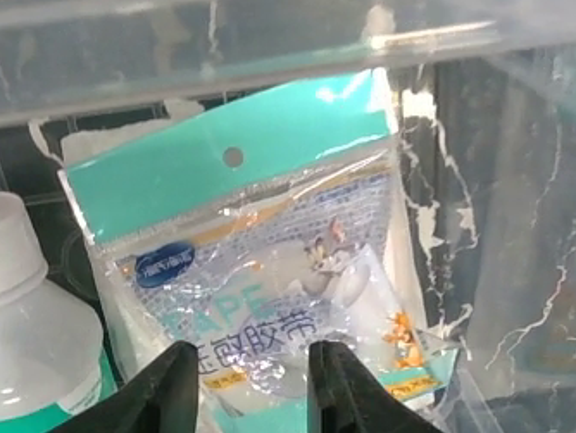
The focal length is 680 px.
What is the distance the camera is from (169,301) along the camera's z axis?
171mm

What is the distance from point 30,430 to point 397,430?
0.348ft

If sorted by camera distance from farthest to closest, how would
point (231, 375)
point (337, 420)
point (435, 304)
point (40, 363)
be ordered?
1. point (435, 304)
2. point (231, 375)
3. point (40, 363)
4. point (337, 420)

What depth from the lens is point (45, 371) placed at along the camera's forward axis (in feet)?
0.519

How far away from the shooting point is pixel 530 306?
0.217m

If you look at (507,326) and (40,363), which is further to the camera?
(507,326)

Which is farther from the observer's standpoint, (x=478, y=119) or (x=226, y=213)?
(x=478, y=119)

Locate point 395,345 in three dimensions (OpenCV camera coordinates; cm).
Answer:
(2.9, 3.5, 18.2)

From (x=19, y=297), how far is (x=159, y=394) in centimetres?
6.8

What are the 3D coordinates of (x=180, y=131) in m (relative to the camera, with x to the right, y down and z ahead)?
(-0.025, -0.019, 0.159)

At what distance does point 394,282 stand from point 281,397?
0.144ft

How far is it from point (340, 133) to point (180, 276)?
5.3cm

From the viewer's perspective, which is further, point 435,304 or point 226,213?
point 435,304

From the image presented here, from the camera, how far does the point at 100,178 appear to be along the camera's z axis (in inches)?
6.24

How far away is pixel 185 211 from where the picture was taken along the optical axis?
0.164 meters

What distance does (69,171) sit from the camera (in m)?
0.158

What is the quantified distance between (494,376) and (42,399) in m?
0.146

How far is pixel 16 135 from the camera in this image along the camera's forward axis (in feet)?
0.577

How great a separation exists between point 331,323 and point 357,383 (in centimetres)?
7.1

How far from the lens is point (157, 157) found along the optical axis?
0.159m

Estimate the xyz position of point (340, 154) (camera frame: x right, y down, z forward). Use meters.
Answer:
(0.013, -0.015, 0.166)

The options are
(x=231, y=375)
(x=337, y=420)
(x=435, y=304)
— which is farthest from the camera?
(x=435, y=304)

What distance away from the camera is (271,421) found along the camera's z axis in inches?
7.20
